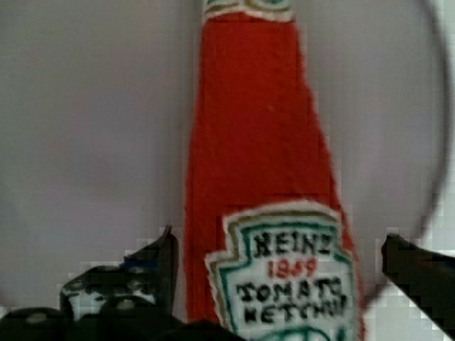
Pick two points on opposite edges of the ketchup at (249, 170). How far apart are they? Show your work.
Physical size ≈ 6.1 cm
Opposite edges: (186, 170), (332, 170)
Apparent size = 332 − 186 = 146 px
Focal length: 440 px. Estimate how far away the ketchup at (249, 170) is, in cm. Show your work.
Depth = focal length × physical size / apparent size = 440 × 6.1 / 146 = 18.4 cm
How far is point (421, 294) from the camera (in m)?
0.142
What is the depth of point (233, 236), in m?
0.177
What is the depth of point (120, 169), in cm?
21.9
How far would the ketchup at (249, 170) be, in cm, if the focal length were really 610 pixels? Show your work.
Depth = focal length × physical size / apparent size = 610 × 6.1 / 146 = 25.5 cm
